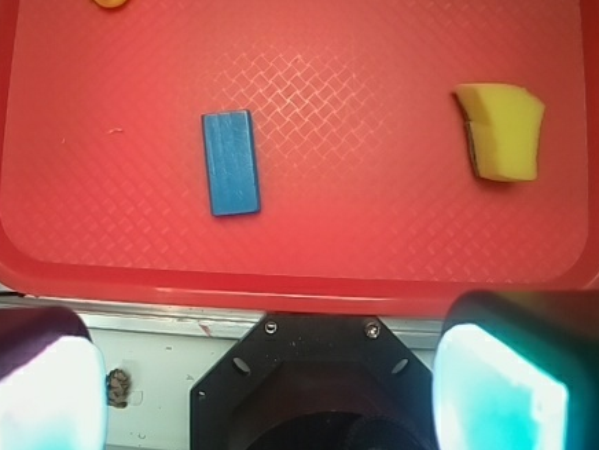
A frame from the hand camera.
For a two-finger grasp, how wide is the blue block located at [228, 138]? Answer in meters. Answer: 0.029
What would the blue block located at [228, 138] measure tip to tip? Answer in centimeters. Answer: 6.0
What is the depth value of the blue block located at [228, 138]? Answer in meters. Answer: 0.272
